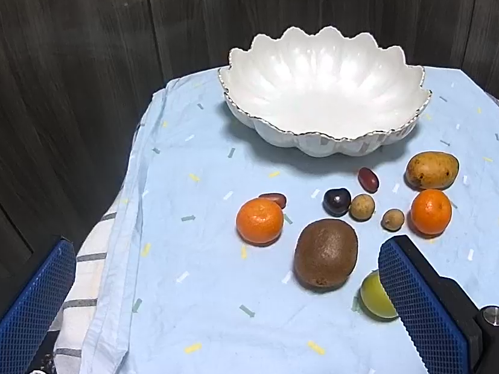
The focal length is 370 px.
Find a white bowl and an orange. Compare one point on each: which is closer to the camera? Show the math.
White bowl: at (323, 94), depth ~ 54.5 cm
Orange: at (259, 222), depth ~ 33.7 cm
Comparison: 33.7 < 54.5
Answer: orange
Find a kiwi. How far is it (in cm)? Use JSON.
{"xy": [326, 251], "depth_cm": 28.6}
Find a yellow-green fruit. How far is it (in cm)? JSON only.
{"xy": [373, 295], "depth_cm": 26.1}
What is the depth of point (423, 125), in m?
0.47
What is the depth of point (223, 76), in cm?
48.6
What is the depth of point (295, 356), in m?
0.25
